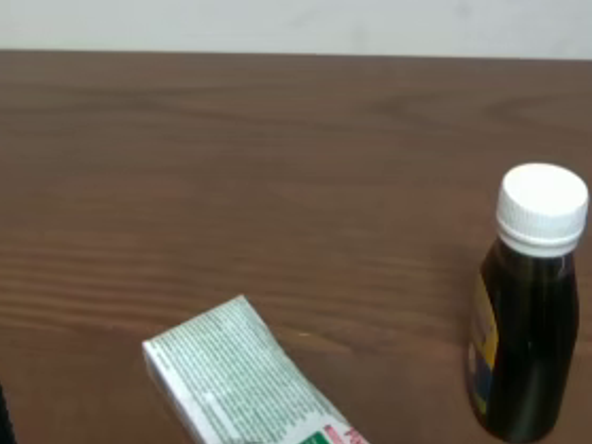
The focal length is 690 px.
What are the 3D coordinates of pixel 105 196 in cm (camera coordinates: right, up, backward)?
(-12.1, 1.7, -44.3)

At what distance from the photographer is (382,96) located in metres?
0.532

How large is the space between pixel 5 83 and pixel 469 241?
1.395 feet

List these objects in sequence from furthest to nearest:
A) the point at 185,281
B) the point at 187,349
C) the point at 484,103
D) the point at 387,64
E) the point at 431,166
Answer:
the point at 387,64
the point at 484,103
the point at 431,166
the point at 185,281
the point at 187,349

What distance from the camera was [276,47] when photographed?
1.991ft

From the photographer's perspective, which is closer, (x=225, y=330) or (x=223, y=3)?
(x=225, y=330)

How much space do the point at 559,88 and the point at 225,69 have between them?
10.85 inches

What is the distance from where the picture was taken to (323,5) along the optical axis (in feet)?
1.888

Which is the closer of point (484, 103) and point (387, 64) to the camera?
point (484, 103)

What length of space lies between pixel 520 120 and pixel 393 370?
0.256 metres

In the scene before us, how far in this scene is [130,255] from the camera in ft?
1.289

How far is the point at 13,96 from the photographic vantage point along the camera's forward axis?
56.8cm

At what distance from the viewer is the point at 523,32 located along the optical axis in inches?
22.11

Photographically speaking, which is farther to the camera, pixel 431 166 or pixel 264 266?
pixel 431 166

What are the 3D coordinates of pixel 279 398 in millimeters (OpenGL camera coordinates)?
(-6, -65, -264)

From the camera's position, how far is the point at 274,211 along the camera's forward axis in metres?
0.419

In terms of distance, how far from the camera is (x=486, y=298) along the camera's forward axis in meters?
0.256

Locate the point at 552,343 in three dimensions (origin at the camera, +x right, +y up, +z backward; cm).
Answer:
(9.2, -4.3, -24.7)

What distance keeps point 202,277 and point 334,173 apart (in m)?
0.122

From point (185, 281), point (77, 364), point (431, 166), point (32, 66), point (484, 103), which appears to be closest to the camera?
point (77, 364)

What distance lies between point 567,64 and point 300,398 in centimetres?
42.4

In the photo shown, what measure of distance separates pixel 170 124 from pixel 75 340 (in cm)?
21.7

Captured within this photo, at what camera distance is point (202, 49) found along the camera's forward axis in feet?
2.036
